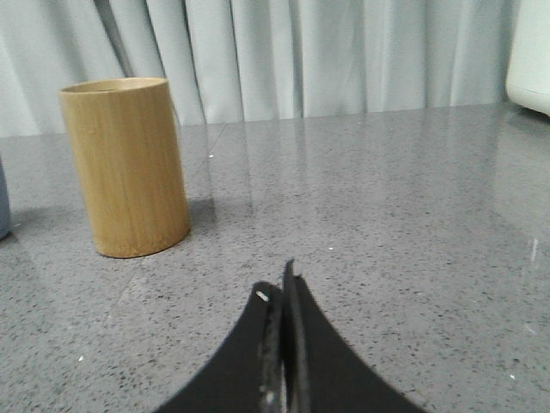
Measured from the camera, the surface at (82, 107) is 12 inches away.
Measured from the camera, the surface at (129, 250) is 13 inches away.
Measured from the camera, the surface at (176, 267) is 13 inches away.
